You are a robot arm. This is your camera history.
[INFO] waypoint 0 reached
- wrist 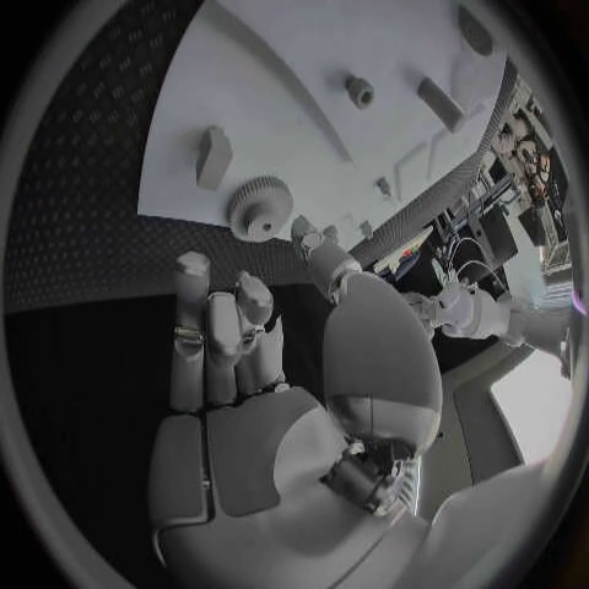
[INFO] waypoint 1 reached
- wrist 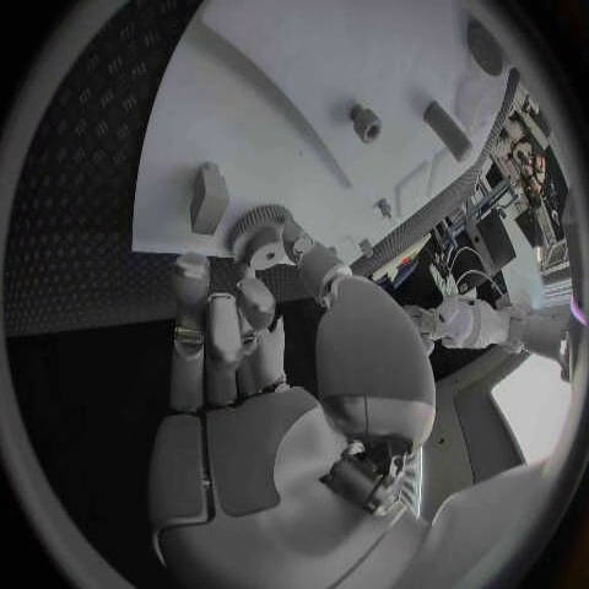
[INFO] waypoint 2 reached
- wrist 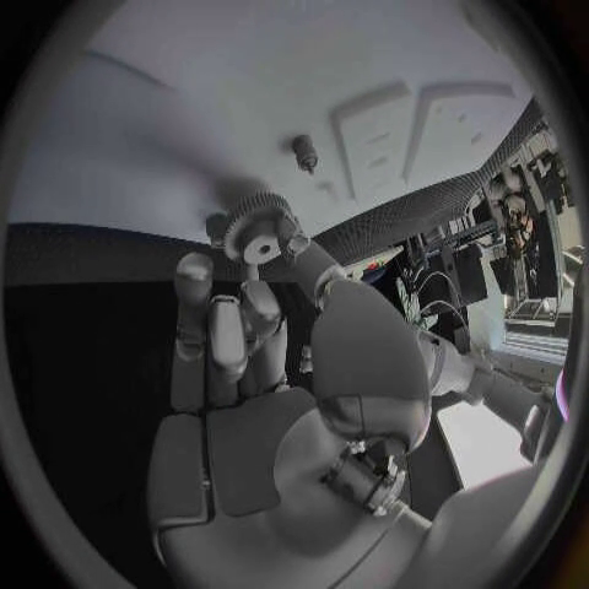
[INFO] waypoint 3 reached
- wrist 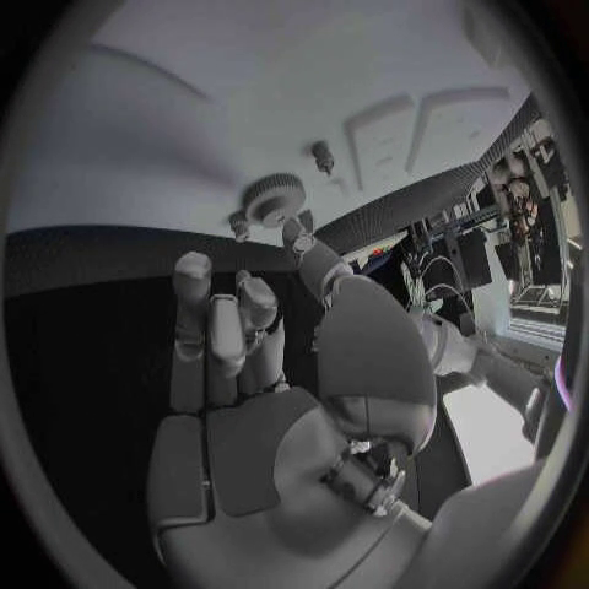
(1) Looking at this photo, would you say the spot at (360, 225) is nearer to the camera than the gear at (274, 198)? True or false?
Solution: False.
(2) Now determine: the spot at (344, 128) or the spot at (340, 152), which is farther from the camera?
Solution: The spot at (340, 152).
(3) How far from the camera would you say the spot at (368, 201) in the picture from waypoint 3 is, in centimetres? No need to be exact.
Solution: 23cm.
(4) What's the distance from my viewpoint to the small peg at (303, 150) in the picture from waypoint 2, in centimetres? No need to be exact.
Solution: 9cm.
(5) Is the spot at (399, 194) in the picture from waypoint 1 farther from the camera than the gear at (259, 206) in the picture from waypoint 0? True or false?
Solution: True.
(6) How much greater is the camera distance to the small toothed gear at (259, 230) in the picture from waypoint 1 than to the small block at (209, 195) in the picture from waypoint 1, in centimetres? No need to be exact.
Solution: 6cm.
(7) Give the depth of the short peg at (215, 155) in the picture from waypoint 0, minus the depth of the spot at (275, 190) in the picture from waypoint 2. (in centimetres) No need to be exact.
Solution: -7cm.
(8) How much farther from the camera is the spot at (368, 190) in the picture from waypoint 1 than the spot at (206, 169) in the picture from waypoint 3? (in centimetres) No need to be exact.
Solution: 6cm.
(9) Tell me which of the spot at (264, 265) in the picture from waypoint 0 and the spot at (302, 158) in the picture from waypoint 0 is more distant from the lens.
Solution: The spot at (264, 265) in the picture from waypoint 0.
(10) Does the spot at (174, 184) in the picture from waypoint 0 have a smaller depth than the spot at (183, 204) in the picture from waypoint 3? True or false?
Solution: True.
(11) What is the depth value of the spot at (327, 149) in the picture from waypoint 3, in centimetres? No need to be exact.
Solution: 10cm.
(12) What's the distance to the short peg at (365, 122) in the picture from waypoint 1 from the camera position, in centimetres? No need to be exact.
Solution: 6cm.
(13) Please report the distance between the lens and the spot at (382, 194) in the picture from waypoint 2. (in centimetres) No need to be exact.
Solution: 18cm.
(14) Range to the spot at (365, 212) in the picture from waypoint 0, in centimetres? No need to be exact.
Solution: 24cm.
